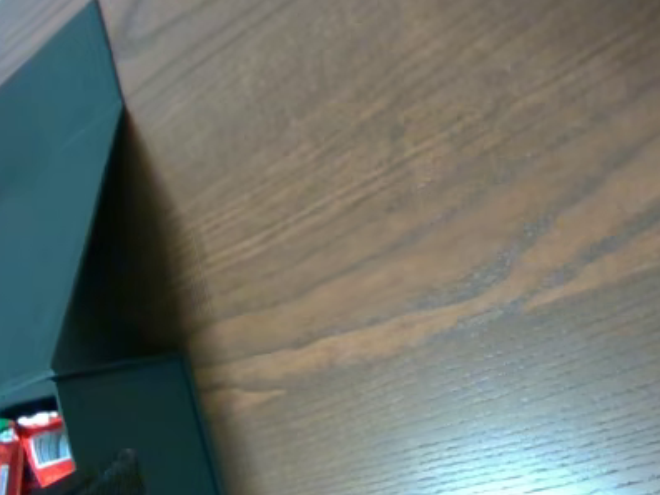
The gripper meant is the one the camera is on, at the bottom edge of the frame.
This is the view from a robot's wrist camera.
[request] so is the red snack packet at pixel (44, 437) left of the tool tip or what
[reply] yes
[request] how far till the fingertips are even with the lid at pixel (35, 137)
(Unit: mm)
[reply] 329 mm
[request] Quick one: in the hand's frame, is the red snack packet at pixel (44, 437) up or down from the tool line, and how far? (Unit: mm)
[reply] down by 144 mm
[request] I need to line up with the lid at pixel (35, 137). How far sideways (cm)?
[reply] left by 26.8 cm
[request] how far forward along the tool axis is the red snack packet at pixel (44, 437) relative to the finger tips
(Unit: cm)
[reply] 18.6 cm
